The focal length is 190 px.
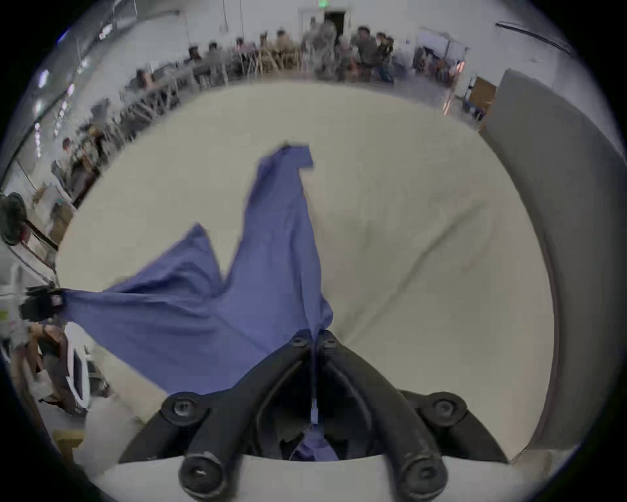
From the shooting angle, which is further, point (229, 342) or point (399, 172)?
point (399, 172)

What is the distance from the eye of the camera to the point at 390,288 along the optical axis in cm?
25.6

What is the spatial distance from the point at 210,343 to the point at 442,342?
0.340 meters

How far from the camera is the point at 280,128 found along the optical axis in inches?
18.87

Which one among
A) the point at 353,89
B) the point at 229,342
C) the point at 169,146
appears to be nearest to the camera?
the point at 229,342

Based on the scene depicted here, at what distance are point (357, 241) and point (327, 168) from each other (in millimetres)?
189

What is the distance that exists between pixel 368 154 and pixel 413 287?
329 mm

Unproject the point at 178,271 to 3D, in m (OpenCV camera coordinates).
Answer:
(-0.225, 0.034, 0.256)

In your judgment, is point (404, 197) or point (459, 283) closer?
point (459, 283)

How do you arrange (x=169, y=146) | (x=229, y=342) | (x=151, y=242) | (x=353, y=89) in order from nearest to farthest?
(x=229, y=342) < (x=151, y=242) < (x=169, y=146) < (x=353, y=89)

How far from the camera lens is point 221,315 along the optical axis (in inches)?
9.11

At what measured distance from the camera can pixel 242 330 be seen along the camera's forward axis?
221mm

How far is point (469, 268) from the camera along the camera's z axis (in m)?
0.264

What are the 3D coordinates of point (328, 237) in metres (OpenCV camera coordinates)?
(0.024, -0.022, 0.297)

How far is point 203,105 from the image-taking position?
0.743 metres

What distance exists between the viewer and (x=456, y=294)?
0.244 m

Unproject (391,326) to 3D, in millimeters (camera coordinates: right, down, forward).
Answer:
(108, 105, 231)

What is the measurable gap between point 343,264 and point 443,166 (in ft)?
1.399

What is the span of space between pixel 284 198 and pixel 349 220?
0.380 feet

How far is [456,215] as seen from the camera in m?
0.318

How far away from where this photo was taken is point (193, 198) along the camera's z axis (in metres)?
0.351

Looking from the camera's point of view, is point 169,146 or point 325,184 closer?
point 325,184

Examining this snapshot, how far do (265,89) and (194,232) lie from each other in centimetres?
98.3
